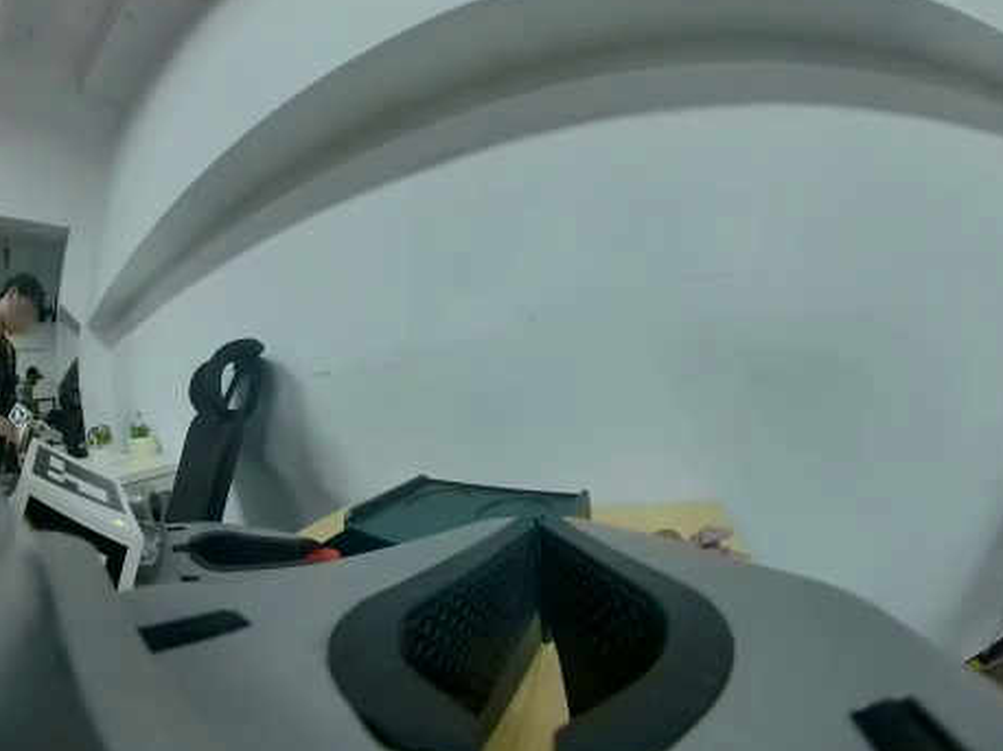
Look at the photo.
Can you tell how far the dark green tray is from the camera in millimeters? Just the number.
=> 363
